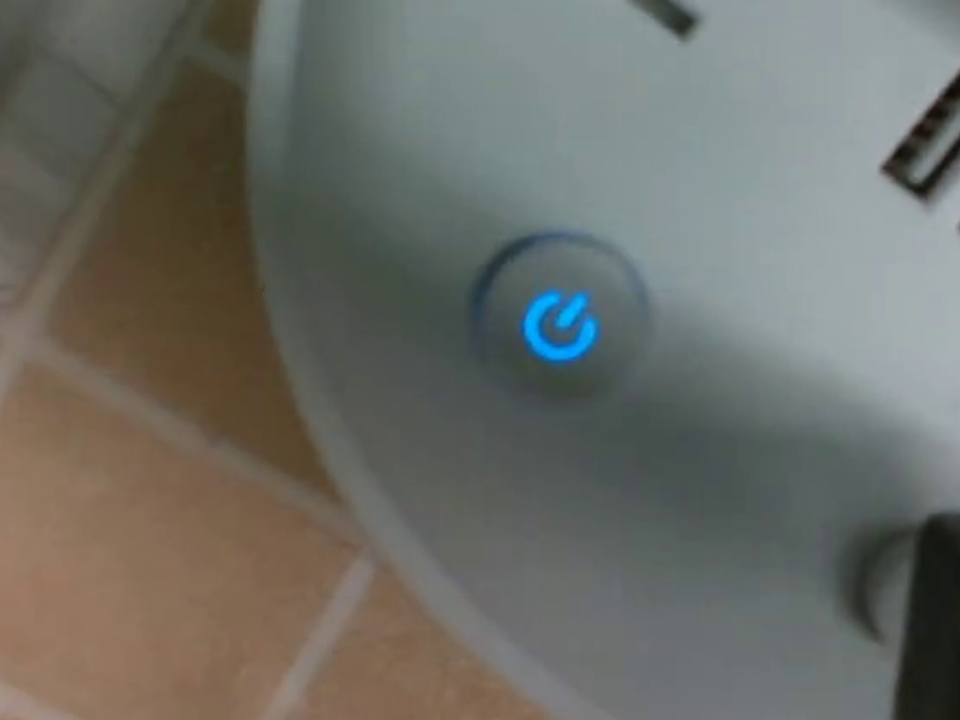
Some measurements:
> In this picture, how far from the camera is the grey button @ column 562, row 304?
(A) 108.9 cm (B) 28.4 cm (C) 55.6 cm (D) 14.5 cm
D
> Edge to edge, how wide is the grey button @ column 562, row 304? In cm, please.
1.6 cm
